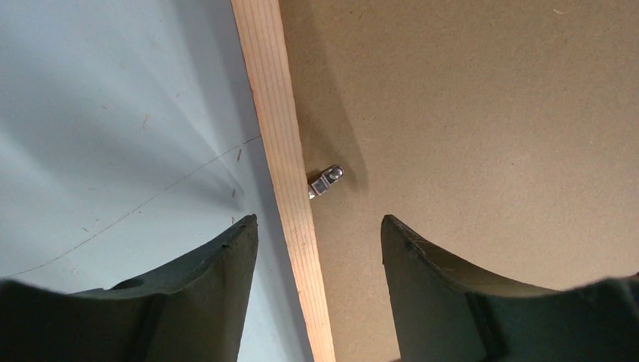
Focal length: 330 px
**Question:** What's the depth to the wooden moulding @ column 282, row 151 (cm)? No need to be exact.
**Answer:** 13

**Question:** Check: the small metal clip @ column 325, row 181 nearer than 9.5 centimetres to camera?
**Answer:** no

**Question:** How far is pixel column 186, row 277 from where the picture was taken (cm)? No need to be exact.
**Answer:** 8

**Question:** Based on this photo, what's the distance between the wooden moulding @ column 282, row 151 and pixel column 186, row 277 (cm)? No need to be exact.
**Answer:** 6

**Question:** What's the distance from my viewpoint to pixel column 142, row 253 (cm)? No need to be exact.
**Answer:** 15

